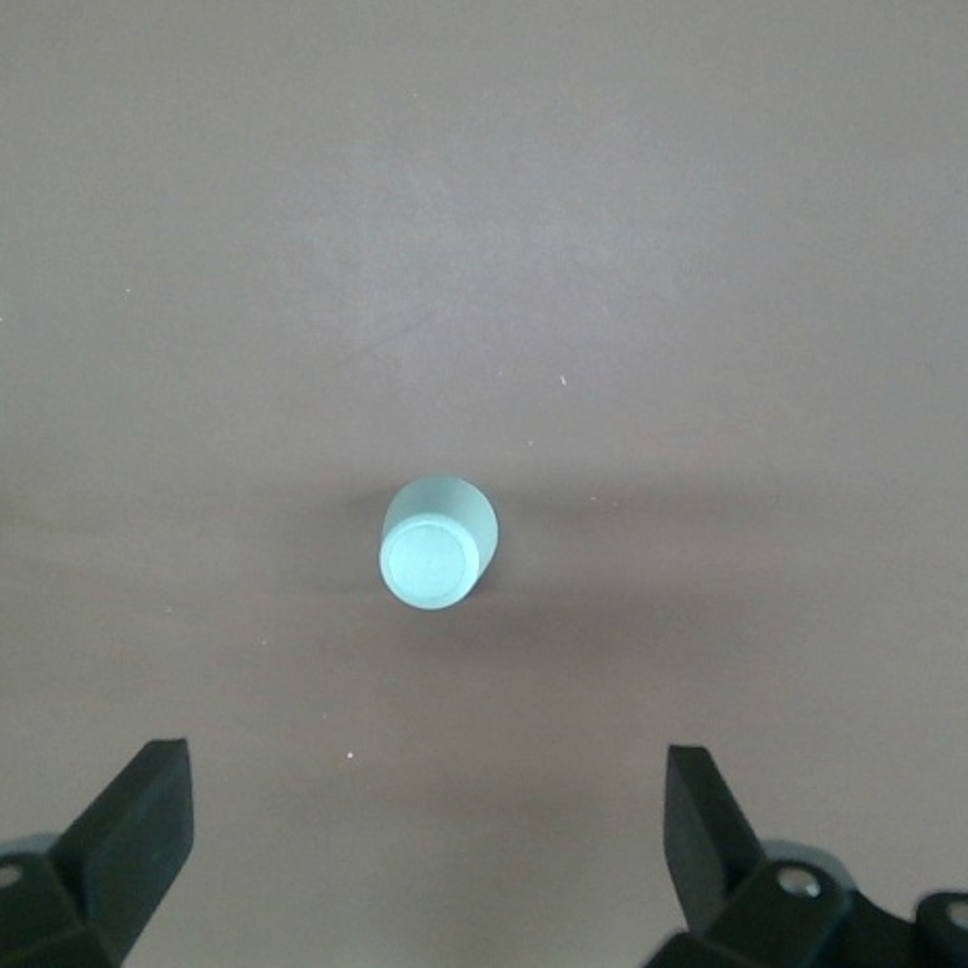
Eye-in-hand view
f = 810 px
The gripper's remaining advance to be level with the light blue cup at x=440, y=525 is 11.3 inches.
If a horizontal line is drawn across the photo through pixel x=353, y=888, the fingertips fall above it.
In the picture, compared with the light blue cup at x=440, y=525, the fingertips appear lower.
